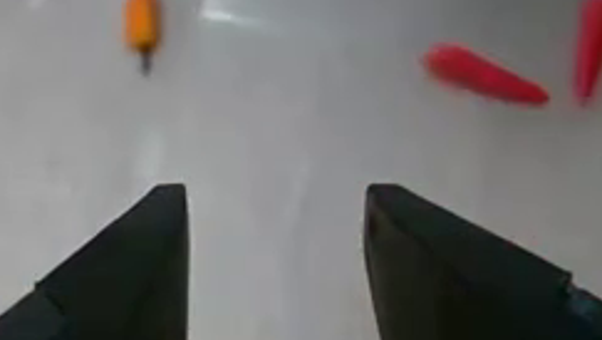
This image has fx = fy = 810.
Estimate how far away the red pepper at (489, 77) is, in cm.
35.8
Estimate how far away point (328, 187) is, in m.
0.36
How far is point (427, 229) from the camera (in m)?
0.09
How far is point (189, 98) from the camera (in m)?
0.38
